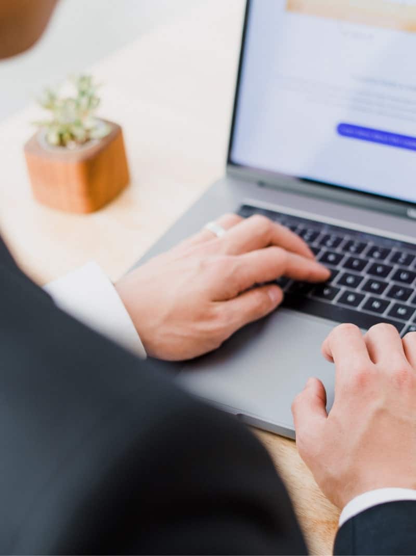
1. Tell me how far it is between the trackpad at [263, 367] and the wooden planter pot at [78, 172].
about 247 mm
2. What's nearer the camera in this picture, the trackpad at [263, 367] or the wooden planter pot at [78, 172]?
the trackpad
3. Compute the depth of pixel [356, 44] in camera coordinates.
about 703 mm
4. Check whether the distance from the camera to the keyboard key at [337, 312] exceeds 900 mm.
no
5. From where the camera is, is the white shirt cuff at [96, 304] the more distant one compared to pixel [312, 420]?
yes
